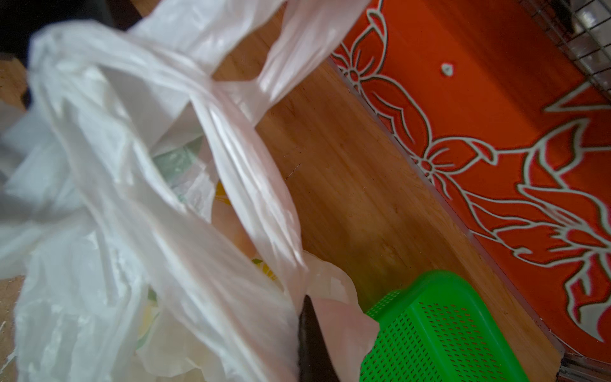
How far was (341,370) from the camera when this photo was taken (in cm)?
8.7

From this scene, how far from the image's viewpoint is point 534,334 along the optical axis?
0.40m

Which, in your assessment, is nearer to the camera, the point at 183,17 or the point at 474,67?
the point at 183,17

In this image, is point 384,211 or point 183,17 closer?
point 183,17

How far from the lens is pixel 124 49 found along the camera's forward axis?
6.0cm

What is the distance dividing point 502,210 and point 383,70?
31.9 cm

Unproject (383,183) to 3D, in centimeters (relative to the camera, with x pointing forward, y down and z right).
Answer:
(40.6, -0.5, 16.1)

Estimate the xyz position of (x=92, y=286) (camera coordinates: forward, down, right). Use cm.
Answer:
(9.3, 4.1, -9.0)

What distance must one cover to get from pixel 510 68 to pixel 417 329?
373 mm

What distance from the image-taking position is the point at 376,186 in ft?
1.31

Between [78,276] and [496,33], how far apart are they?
1.466ft

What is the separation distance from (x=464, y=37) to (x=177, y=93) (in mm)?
390

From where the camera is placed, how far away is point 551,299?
1.294ft

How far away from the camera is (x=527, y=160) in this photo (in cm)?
31.4

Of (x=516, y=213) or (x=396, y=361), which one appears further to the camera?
(x=516, y=213)

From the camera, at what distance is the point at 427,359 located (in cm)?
33.2

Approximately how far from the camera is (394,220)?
1.281 ft
